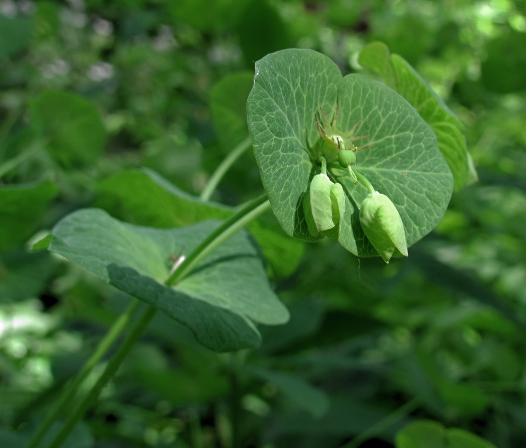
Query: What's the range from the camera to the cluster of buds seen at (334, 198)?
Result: About 14.3 cm
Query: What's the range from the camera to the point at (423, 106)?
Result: About 17.9 cm
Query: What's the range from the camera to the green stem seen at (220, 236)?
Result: About 17.2 cm
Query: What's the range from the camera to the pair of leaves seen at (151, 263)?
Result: About 18.0 cm
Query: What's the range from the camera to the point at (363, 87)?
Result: About 16.0 cm
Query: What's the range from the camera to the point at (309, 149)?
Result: About 15.8 cm
